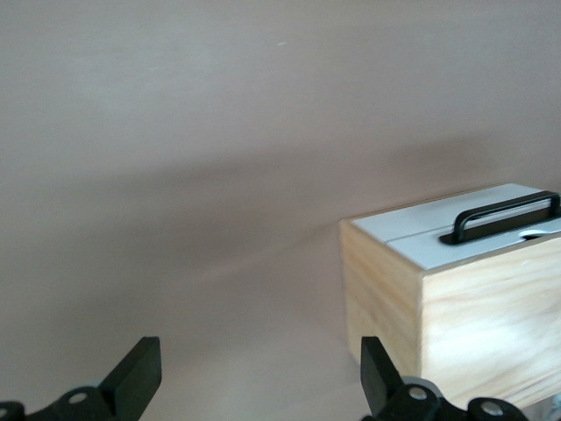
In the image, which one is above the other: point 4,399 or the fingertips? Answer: The fingertips.
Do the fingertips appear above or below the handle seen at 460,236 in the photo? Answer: Below.
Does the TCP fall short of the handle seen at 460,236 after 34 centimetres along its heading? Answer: No.
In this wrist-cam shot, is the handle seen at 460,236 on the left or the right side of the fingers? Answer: right
